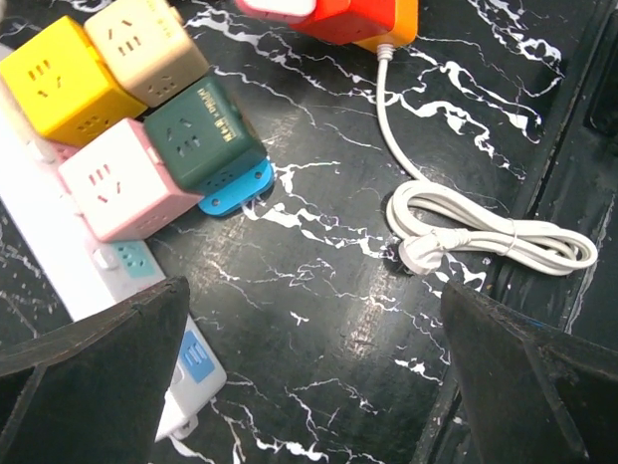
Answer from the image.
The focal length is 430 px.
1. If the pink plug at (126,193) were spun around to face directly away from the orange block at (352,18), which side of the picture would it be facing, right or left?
Left
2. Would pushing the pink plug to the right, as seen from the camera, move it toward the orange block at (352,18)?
Yes
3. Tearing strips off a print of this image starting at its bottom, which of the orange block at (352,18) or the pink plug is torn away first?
The pink plug
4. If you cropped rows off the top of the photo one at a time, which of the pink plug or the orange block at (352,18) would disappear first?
The orange block
